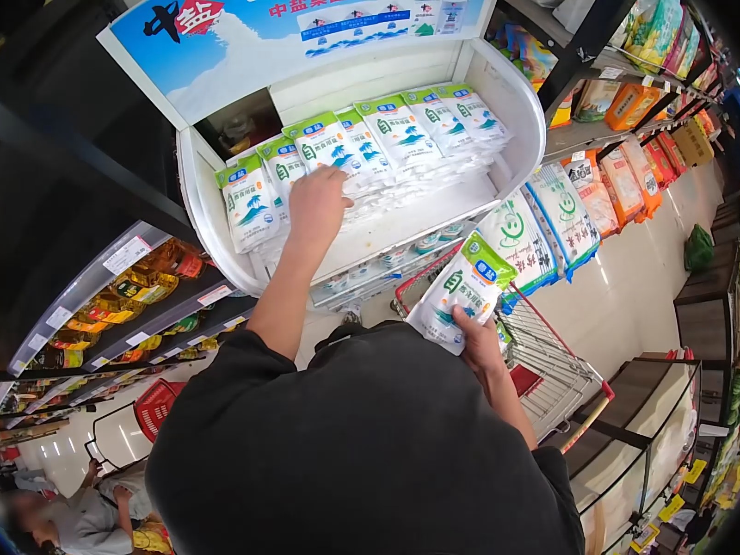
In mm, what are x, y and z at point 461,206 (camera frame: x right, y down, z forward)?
(224, -172, 655)

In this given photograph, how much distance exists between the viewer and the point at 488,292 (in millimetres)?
418

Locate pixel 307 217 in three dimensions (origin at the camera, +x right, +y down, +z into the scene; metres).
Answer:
(-0.090, -0.087, 0.400)

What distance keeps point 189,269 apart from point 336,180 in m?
0.455

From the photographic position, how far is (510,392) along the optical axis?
0.412 metres

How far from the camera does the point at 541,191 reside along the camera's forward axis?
1097 millimetres

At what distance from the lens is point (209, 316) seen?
41.37 inches

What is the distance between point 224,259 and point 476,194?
0.580 metres

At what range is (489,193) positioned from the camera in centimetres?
65.7

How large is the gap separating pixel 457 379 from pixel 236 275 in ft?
1.172

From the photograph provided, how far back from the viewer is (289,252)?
40.5 cm

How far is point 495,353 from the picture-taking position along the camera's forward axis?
0.411m

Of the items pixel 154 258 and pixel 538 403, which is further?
pixel 538 403

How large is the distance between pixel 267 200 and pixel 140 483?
3.832 ft

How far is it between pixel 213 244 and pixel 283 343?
7.04 inches

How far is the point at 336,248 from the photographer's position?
644 mm

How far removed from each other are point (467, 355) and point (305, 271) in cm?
28.8

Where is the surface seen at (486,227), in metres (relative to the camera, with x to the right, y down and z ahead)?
(0.471, -0.201, 1.067)

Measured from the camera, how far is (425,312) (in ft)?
1.464
